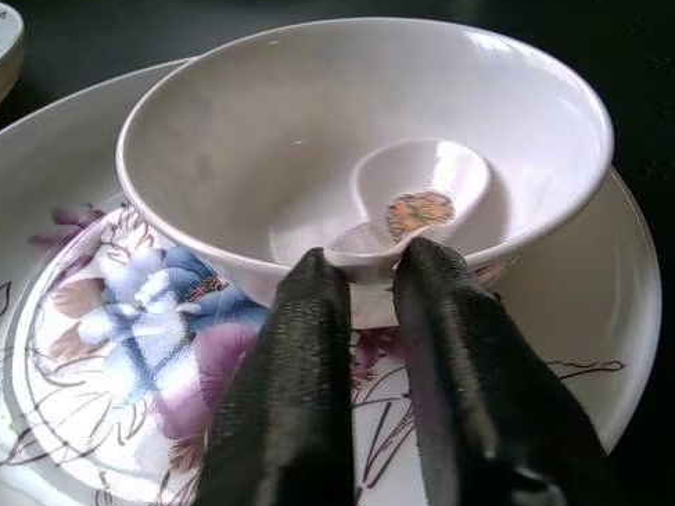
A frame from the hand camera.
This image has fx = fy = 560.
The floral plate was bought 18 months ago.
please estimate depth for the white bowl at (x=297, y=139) 20.2 cm
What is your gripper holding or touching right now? The gripper's fingers are at the near rim of the white bowl, where the spoon's handle end would be.
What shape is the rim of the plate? Round
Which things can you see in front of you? Bowl, spoon, floral plate, dark surface
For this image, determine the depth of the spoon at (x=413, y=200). 17.9 cm
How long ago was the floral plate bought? 18 months ago
